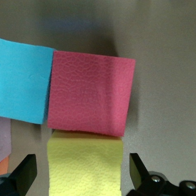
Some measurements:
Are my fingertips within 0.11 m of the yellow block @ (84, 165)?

yes

